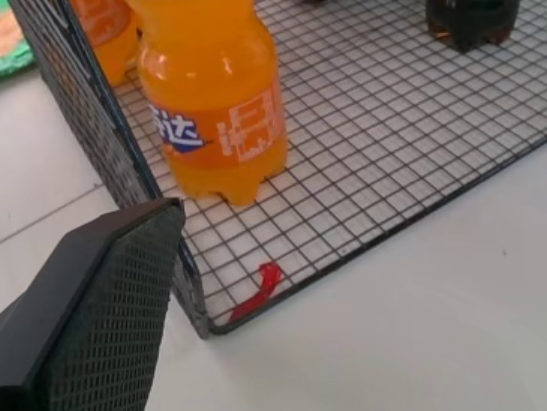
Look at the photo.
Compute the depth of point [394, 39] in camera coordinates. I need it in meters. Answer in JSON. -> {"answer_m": 0.391}
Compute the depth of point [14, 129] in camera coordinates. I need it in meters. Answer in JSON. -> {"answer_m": 0.372}
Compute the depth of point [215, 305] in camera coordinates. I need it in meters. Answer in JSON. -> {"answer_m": 0.259}
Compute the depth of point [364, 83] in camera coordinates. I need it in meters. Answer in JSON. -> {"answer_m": 0.360}
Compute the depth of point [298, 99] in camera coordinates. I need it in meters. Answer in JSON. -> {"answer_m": 0.355}
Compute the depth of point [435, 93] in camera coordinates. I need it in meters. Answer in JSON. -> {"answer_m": 0.344}
